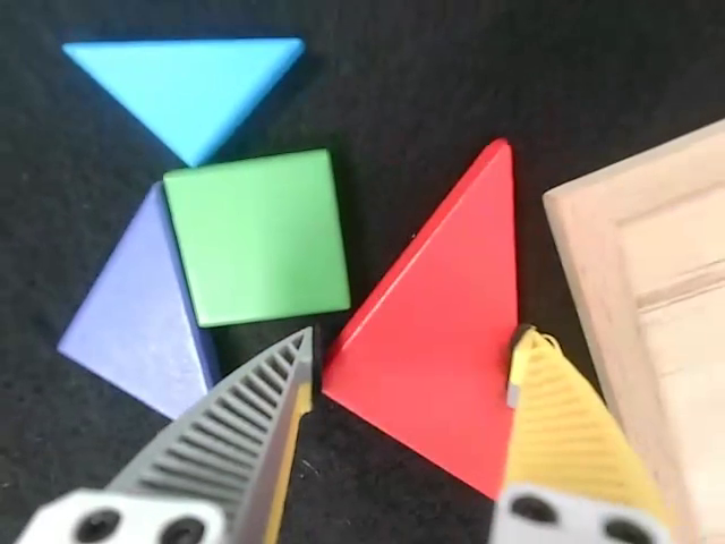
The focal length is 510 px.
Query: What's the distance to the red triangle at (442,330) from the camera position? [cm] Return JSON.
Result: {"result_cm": 11.1}
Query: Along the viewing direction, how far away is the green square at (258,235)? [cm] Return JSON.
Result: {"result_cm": 10.4}
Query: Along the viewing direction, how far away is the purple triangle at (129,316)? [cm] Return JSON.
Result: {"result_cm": 11.1}
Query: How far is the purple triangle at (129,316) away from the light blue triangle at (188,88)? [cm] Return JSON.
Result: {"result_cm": 4.9}
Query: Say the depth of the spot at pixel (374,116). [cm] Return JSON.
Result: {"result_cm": 10.5}
